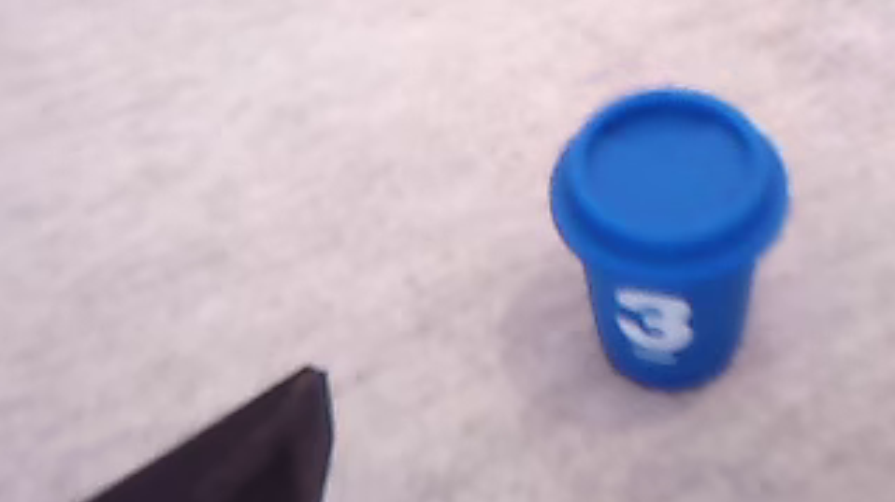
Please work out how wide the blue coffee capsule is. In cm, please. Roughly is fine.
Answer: 3 centimetres
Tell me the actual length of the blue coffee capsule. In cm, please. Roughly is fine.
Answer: 5 centimetres
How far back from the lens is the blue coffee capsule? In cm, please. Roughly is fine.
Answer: 18 centimetres
